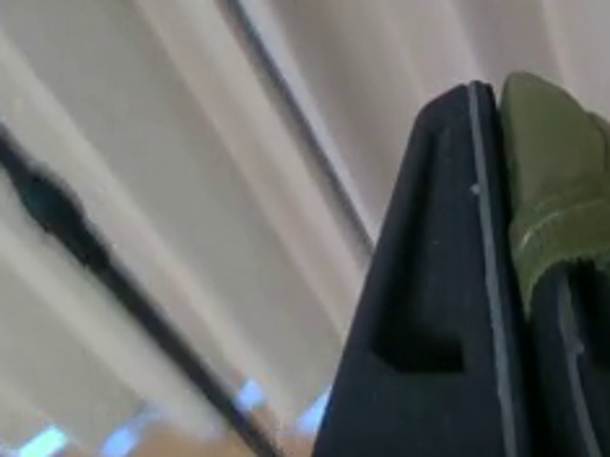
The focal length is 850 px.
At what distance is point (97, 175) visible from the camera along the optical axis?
3.054ft

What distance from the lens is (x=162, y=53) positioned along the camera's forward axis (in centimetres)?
88.5

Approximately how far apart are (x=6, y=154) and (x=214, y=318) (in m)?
0.60

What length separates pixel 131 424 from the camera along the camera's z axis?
4.931 feet

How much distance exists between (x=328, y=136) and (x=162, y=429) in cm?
79.9

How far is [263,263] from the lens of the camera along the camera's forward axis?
113.0cm

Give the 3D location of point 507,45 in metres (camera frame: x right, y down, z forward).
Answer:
(0.200, -0.182, 0.811)

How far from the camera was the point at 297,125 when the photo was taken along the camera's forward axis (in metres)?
0.87

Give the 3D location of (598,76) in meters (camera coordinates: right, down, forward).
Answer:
(0.310, -0.161, 0.856)

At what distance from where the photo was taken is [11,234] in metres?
1.06

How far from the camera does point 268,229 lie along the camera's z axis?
3.611ft

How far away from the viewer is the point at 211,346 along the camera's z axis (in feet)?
4.21

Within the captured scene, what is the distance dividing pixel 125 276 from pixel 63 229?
7.7 centimetres

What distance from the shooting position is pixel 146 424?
151.1 cm

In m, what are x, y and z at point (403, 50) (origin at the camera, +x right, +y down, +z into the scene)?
(0.101, -0.183, 0.849)
